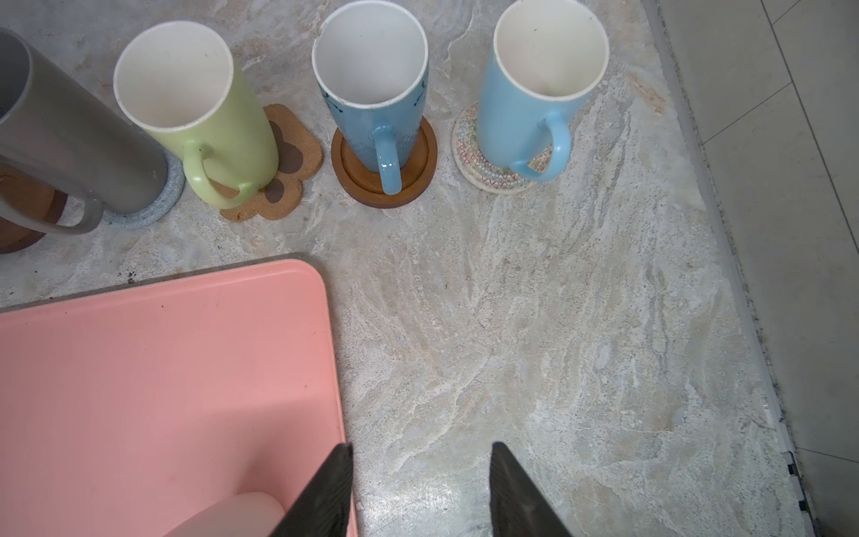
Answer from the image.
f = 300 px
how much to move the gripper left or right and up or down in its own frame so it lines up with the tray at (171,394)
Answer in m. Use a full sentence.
The alignment correction needed for the tray at (171,394) in the tool frame is 0.221 m left and 0.118 m down.
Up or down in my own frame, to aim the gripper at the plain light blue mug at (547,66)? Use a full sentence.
For pointing at the plain light blue mug at (547,66), the required vertical shift in the gripper's frame is up.
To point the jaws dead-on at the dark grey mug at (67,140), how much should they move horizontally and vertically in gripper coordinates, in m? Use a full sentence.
To center the dark grey mug at (67,140) on the tool axis, the gripper moves 0.259 m left and 0.080 m up.
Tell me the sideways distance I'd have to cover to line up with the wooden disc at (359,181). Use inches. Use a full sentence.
The side offset from the fingertips to the wooden disc at (359,181) works out to 2.1 in left.
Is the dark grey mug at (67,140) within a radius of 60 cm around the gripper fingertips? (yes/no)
Yes
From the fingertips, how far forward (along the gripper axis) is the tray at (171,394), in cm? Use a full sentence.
The tray at (171,394) lies ahead of the gripper tips, along the gripper axis, by 14.9 cm.
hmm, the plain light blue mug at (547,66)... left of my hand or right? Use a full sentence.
For alignment with the plain light blue mug at (547,66), the direction of travel is right.
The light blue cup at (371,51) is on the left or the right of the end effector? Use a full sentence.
Aligning the TCP with the light blue cup at (371,51) requires a shift to the left.
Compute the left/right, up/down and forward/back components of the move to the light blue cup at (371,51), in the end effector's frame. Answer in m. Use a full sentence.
Measured from the fingertips in the gripper's frame, the light blue cup at (371,51) lies 0.030 m left, 0.138 m up and 0.234 m forward.
